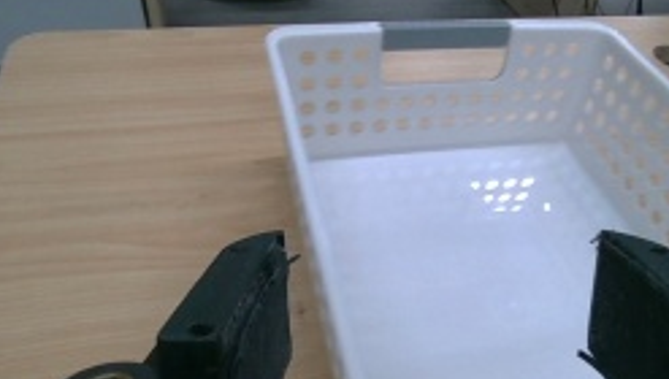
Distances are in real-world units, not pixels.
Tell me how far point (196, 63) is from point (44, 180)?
15.0 cm

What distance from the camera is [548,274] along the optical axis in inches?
12.01

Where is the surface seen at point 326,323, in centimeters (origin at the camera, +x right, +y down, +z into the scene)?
(-0.3, 5.1, 22.0)

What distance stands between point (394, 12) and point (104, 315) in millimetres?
1754

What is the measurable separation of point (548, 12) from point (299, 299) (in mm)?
1762

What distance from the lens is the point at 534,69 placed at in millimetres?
363

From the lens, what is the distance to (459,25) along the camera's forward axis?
1.118 feet

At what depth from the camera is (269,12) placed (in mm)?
1840

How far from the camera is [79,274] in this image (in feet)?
0.973

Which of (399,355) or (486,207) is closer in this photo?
(399,355)

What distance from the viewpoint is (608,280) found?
9.2 cm

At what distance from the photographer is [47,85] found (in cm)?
42.4

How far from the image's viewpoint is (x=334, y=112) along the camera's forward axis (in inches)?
13.95

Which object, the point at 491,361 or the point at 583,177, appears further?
the point at 583,177

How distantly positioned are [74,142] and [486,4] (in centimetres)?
184.9

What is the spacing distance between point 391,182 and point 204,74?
6.82 inches

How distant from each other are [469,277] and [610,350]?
21.5 cm

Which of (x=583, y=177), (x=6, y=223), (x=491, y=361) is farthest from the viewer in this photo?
(x=583, y=177)

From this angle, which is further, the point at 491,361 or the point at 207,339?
the point at 491,361

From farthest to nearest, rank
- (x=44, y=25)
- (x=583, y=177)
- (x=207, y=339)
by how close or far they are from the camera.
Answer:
(x=44, y=25)
(x=583, y=177)
(x=207, y=339)

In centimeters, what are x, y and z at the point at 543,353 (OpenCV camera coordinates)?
(9.9, 7.8, 26.7)

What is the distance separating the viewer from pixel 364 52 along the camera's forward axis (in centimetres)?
33.7

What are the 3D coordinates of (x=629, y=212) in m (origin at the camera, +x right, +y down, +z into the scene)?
(0.174, 0.013, 0.333)
